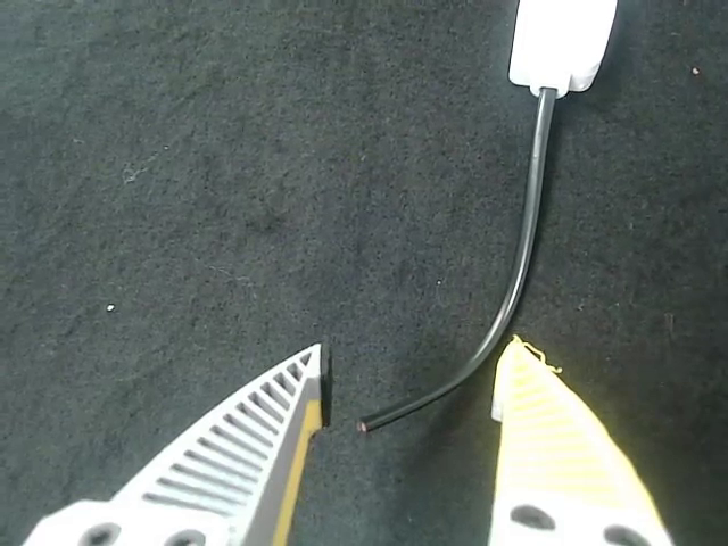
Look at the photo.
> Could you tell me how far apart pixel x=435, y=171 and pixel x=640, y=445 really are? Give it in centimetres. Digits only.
10.2
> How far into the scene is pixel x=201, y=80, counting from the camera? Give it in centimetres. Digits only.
20.2
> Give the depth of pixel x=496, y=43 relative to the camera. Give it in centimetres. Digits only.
18.5
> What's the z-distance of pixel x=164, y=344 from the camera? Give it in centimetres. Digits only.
17.5
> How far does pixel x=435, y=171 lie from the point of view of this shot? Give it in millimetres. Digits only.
175
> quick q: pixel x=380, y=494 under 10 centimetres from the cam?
No.
